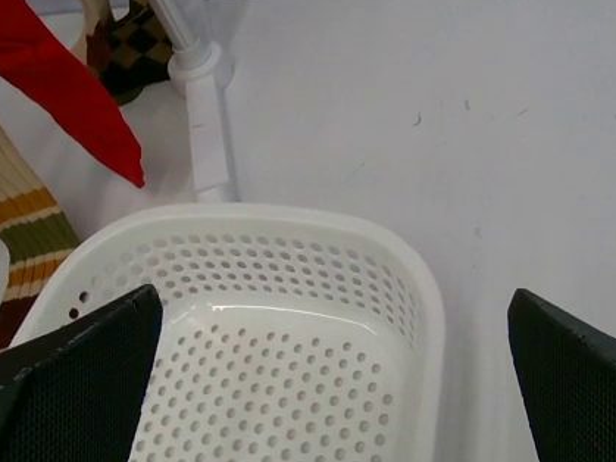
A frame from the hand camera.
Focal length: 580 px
(1) distance from camera to pixel (x=524, y=309)?
Solution: 5.1 in.
(2) Which has more distance from the camera: pixel (x=438, y=18) or pixel (x=147, y=277)?
Solution: Pixel (x=438, y=18).
(3) Work out how far pixel (x=116, y=159) is from the camera's viewpoint.
Solution: 17.6 in.
